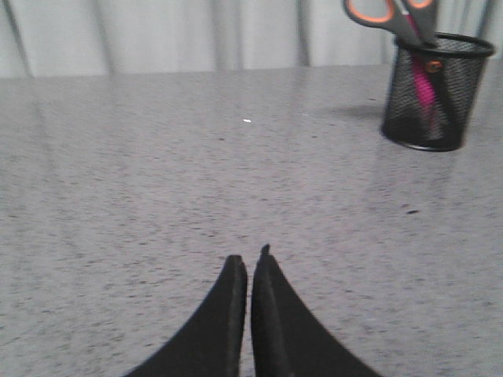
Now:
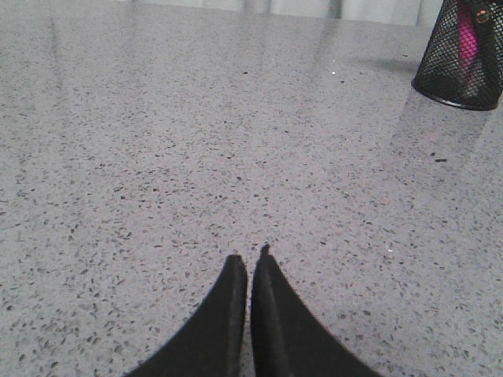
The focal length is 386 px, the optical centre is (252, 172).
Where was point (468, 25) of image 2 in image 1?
[422, 76]
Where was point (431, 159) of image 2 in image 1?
[403, 211]
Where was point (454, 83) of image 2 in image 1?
[418, 129]
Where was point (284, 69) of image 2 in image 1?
[259, 130]
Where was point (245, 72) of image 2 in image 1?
[222, 139]
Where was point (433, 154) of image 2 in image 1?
[405, 206]
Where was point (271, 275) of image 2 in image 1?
on the gripper
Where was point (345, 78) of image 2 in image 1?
[317, 133]
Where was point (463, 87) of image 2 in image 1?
[427, 132]
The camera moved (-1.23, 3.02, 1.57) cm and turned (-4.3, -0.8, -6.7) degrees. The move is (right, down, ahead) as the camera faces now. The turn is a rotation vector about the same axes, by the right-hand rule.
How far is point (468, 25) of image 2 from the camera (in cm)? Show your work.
In image 1: (422, 76)
Lens distortion: small
Corrected for the turn = (422, 76) rotated by (4.3, 0.8, 6.7) degrees = (444, 66)
Shift in y = 66 − 25 = 41 px
Pixels from centre = 66 − 172 = -106 px
Depth = (focal length × move down − pixels from centre × move ahead) ÷ shift = (386 × 3.02 − (-106) × 1.57) ÷ 41 = (1165.72 − (-166.42)) ÷ 41 = 1332.14 ÷ 41 = 32.5 cm
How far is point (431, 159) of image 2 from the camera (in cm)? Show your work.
In image 1: (403, 211)
Lens distortion: small
Corrected for the turn = (403, 211) rotated by (4.3, 0.8, 6.7) degrees = (404, 200)
Shift in y = 200 − 159 = 41 px
Pixels from centre = 200 − 172 = 28 px
Depth = (focal length × move down − pixels from centre × move ahead) ÷ shift = (386 × 3.02 − 28 × 1.57) ÷ 41 = (1165.72 − 43.96) ÷ 41 = 1121.76 ÷ 41 = 27.4 cm
